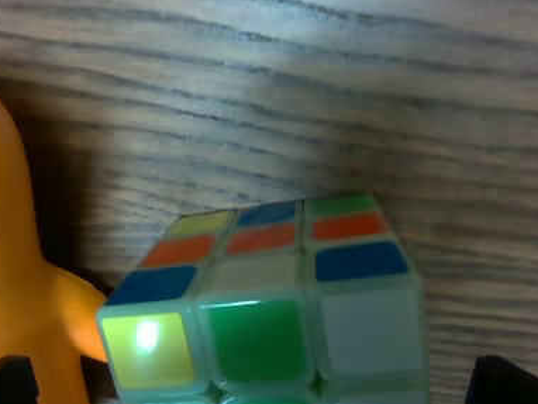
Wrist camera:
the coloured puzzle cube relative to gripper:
Right by 0.3 centimeters, then up by 2.3 centimeters, then back by 1.0 centimeters.
